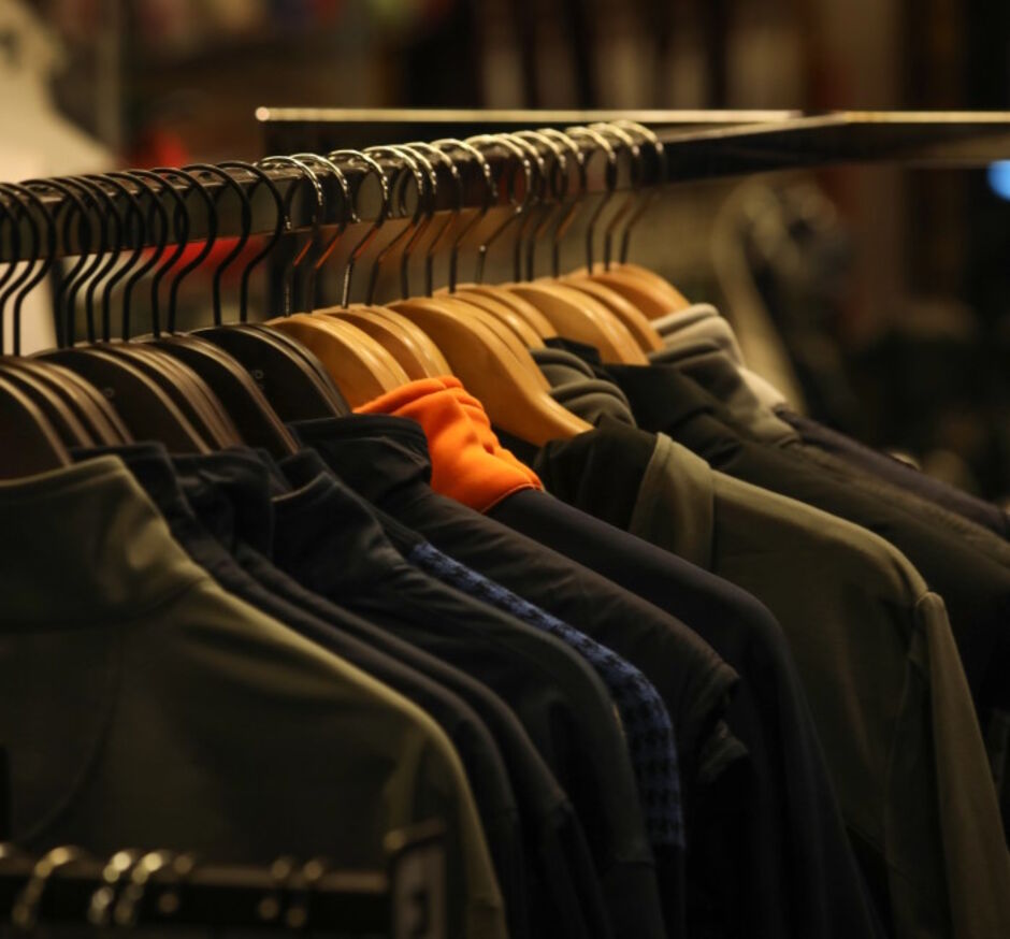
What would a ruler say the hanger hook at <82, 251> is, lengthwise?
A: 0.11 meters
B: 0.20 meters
A

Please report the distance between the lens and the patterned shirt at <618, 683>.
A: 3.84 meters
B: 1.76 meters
B

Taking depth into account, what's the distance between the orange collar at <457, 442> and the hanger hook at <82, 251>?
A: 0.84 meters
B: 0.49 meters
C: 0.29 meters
C

